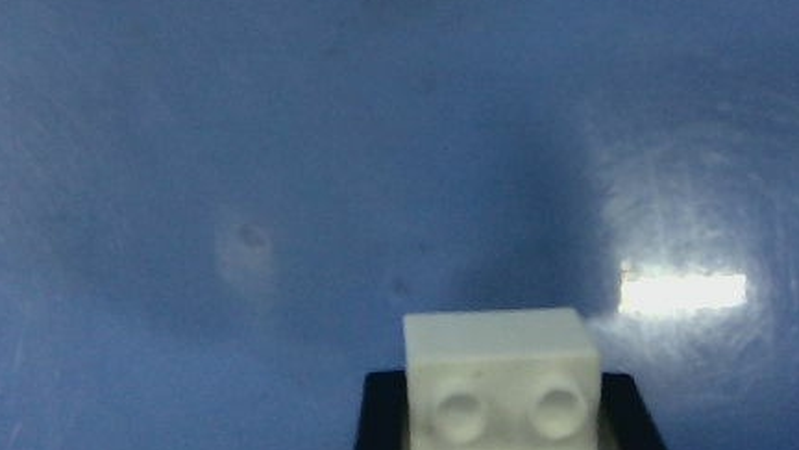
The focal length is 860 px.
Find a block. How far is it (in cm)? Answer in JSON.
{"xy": [503, 384], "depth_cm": 14.0}
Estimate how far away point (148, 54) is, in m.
0.154
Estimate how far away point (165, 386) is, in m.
0.163
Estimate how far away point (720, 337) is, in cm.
17.0
